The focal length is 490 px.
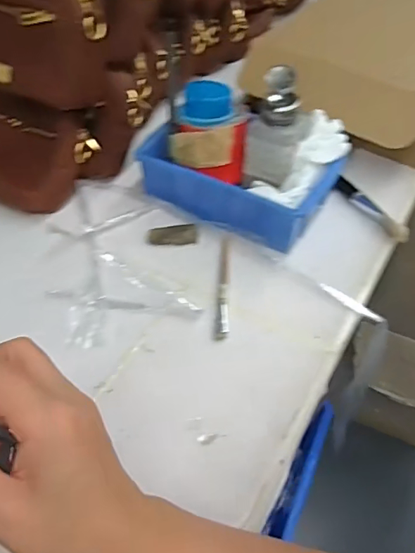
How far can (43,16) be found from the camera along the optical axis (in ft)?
1.550

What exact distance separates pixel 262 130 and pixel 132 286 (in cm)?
21.1

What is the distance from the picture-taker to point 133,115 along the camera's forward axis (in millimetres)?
558

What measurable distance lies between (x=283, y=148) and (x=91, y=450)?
38.8cm

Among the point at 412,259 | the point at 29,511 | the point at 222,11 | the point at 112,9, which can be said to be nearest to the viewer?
the point at 29,511

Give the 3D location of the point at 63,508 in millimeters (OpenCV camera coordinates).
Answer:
(-64, 105, 211)

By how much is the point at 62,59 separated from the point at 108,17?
6.3 cm

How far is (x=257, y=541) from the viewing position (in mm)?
266

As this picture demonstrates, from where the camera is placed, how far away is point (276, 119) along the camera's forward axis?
1.683 ft

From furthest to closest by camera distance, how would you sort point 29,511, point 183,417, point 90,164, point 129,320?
point 90,164 → point 129,320 → point 183,417 → point 29,511

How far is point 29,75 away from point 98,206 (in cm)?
14.6

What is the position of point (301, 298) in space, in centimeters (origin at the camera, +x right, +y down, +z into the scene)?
(9.2, 2.5, 47.3)

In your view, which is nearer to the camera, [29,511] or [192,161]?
[29,511]

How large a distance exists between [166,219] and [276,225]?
127 mm

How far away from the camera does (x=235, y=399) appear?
0.402 meters

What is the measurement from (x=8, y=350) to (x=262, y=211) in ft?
1.021

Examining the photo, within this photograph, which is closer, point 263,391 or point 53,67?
point 263,391

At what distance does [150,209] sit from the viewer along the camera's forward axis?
56.1 cm

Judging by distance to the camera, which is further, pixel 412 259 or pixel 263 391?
pixel 412 259

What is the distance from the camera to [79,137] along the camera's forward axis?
1.798 feet

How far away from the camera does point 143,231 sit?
0.535m

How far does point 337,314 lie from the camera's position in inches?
18.17

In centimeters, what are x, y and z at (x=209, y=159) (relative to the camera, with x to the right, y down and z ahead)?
(0.3, -11.9, 52.4)
